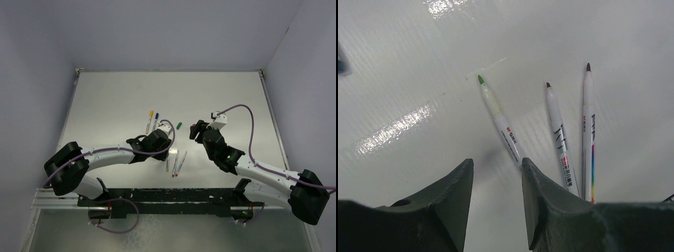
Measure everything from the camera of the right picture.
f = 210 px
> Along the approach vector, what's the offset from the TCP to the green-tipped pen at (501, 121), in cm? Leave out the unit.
3.7
